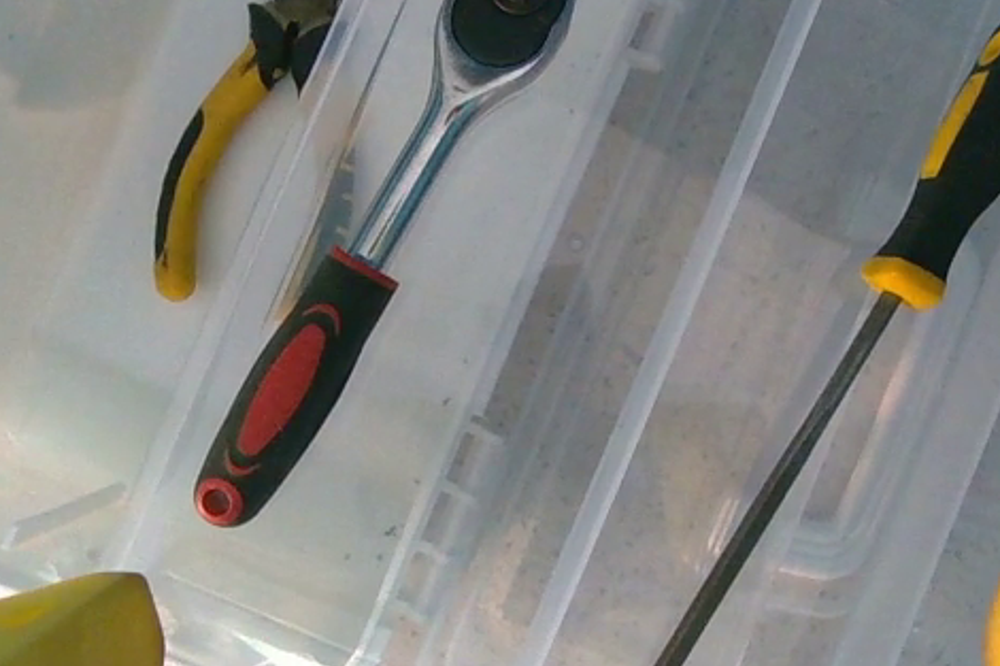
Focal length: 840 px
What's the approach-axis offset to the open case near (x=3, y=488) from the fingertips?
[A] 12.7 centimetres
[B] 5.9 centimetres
A
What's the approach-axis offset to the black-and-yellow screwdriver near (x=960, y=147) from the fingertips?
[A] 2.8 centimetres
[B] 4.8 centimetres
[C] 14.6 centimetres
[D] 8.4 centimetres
D
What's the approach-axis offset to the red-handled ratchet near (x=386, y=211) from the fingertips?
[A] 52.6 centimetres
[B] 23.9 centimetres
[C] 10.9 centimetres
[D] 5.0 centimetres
C
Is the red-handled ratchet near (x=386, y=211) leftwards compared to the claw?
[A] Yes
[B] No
A
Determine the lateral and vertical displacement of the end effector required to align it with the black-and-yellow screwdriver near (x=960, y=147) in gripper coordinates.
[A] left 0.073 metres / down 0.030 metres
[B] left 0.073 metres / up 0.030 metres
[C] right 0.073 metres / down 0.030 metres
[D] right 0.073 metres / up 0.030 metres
D
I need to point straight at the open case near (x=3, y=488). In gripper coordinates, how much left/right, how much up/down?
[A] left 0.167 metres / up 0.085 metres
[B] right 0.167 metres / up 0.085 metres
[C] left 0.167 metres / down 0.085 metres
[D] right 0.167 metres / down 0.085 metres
C
